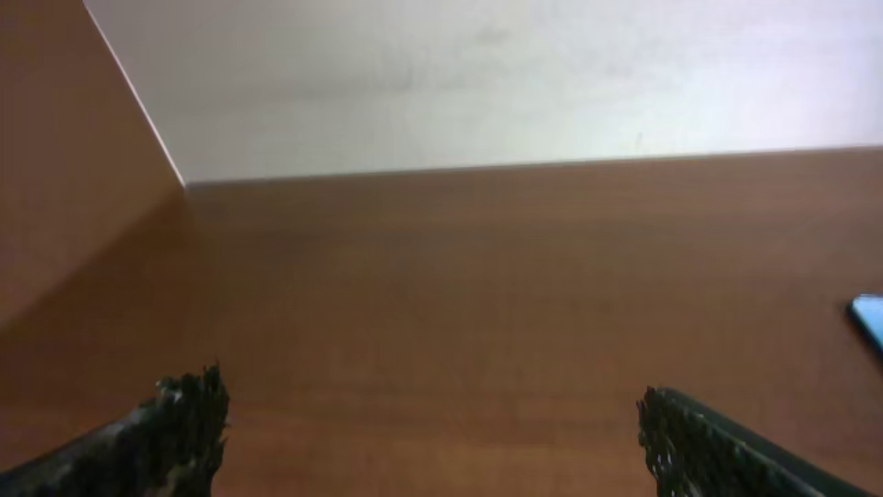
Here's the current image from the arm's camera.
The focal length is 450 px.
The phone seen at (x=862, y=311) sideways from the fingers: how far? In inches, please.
right 12.4 inches
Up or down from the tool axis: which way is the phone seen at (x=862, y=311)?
down
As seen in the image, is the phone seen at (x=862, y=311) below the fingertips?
no
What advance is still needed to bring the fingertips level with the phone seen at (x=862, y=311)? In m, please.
~0.208 metres
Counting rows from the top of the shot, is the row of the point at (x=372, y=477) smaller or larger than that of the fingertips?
larger
